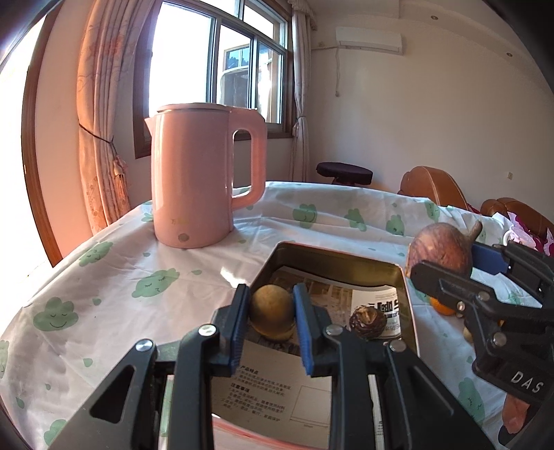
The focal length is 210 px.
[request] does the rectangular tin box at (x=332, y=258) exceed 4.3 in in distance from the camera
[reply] Yes
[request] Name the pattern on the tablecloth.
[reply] Green leaf or flower shapes
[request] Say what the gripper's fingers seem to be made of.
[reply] They seem to be made of black plastic.
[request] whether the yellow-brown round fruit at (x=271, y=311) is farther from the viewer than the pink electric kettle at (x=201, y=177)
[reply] No
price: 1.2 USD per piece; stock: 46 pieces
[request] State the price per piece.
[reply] 1.2 USD
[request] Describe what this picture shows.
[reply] A black gripper holds a round golden-brown fruit over an open box on a cloth-covered table, with a pink kettle, more fruit, and a window behind.
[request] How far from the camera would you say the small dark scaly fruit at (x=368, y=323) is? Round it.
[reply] 7 in
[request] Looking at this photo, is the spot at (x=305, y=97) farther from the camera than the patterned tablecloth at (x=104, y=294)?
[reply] Yes
